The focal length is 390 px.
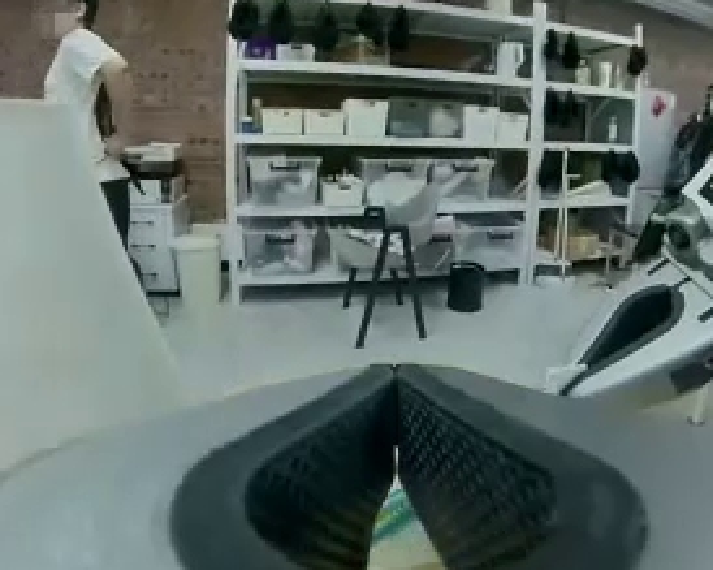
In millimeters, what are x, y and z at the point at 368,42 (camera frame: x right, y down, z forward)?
(52, -1445, 2055)

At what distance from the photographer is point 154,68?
7.859 ft

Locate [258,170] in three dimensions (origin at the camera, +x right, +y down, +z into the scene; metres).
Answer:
(-0.562, -0.628, 2.130)

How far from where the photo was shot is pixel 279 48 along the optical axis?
6.826 ft

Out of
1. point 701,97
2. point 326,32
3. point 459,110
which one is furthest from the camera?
point 701,97

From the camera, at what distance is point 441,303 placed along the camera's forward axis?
2573 mm

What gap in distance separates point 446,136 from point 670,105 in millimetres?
2263

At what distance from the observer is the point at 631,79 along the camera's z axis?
2.557 m

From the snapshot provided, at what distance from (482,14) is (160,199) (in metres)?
2.400

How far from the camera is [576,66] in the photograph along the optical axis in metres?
2.301

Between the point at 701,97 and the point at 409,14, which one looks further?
the point at 701,97

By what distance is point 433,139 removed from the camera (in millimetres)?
2319

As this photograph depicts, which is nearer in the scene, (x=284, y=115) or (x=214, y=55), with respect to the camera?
(x=284, y=115)

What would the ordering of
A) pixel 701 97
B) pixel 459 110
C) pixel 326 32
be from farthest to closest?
1. pixel 701 97
2. pixel 459 110
3. pixel 326 32

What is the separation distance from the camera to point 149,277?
2.427 meters

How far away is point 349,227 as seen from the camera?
2.456 metres

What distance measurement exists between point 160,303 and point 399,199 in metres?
1.632

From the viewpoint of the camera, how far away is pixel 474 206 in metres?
2.489

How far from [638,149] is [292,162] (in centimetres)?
284.9

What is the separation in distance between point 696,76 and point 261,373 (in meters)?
5.187

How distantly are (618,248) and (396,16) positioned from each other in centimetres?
262.7

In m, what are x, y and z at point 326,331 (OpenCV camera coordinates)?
(-0.166, 0.262, 2.242)
